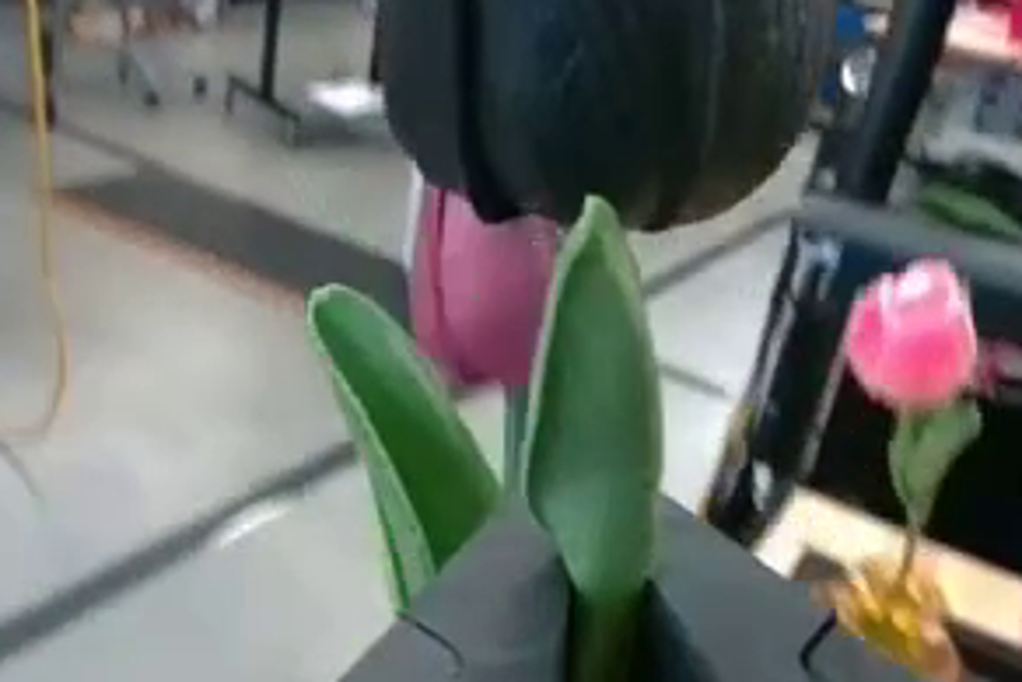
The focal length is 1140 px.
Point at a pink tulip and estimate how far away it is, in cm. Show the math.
Pixel: (911, 334)
Endpoints: (889, 275), (933, 407)
Apparent size = √((933 - 889)² + (407 - 275)²) = 139 px
Actual size ≈ 4.1 cm
Distance from the camera = focal length · actual size / apparent size = 1140 · 4.1 / 139 = 33.6 cm
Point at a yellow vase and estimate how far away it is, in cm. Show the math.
Pixel: (887, 606)
Endpoints: (852, 575), (957, 651)
Apparent size = √((957 - 852)² + (651 - 575)²) = 130 px
Actual size ≈ 5.4 cm
Distance from the camera = focal length · actual size / apparent size = 1140 · 5.4 / 130 = 47.4 cm
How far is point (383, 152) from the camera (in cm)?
460.5
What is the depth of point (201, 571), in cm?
195.4
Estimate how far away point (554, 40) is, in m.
0.103
